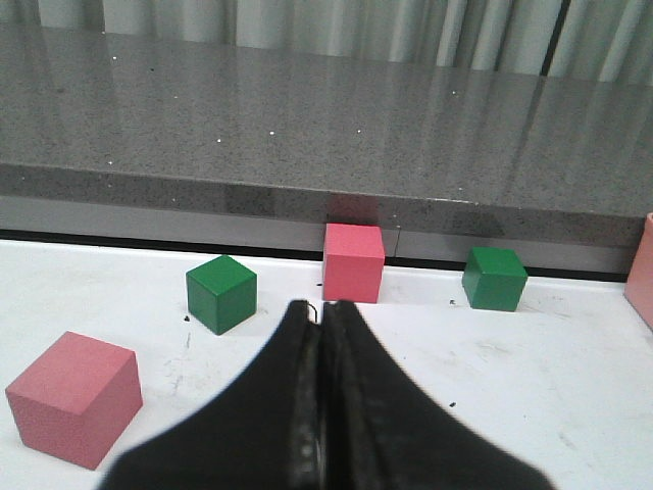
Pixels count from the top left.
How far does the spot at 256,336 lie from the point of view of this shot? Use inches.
18.6

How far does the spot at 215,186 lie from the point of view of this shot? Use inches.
21.1

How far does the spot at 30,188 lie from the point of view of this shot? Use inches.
21.3

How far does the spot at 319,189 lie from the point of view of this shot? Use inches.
21.3

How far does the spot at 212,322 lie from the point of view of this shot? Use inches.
18.3

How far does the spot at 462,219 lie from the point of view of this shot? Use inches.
21.9

